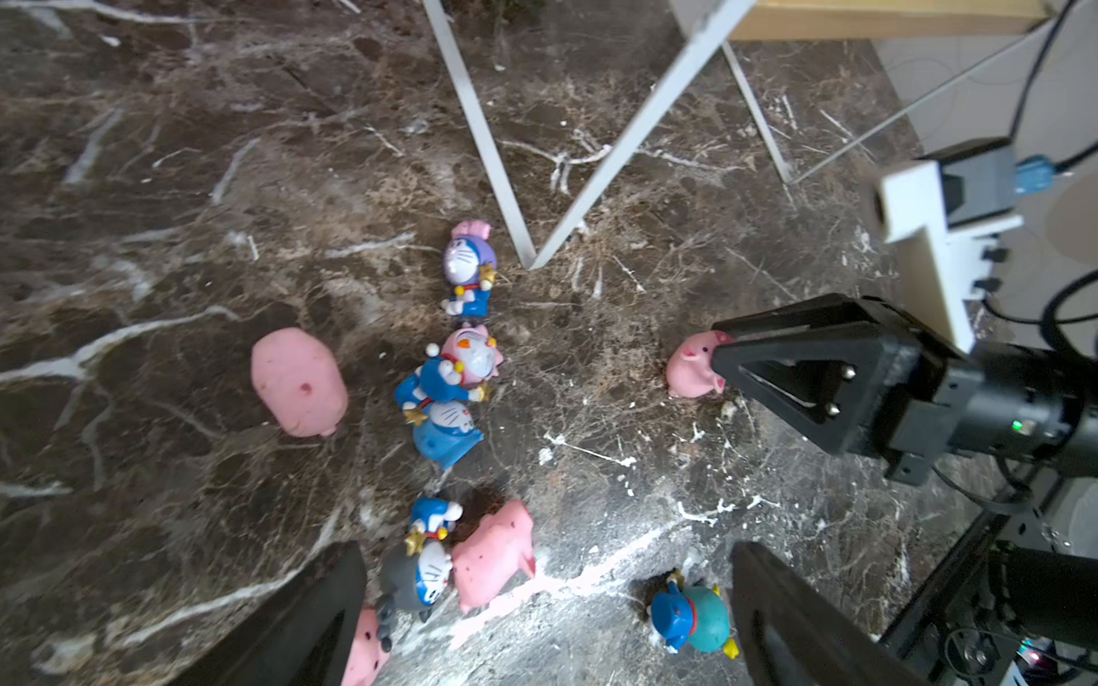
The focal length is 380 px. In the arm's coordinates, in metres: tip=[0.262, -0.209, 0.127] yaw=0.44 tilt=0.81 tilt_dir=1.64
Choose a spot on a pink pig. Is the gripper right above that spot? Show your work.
Pink pig: pixel (497, 551)
Going straight down, the gripper lands at: (465, 506)
Error right in the picture: about 0.012 m
Error up in the picture: about -0.015 m
Picture right, in the arm's axes = (cos(yaw), sin(yaw)) = (cos(0.44), sin(0.44)) = (0.905, 0.426)
Picture up, in the arm's axes = (-sin(yaw), cos(yaw)) = (-0.426, 0.905)
Move = error right * picture right + error up * picture up = 0.012 * (0.905, 0.426) + (-0.015) * (-0.426, 0.905) = (0.017, -0.008) m
Target = tip + move = (0.262, -0.209) + (0.017, -0.008) = (0.279, -0.217) m
Length of the move = sqrt(0.017^2 + (-0.008)^2) = 0.019 m
Lined up (within 0.02 m)? 0.019 < 0.02, so yes
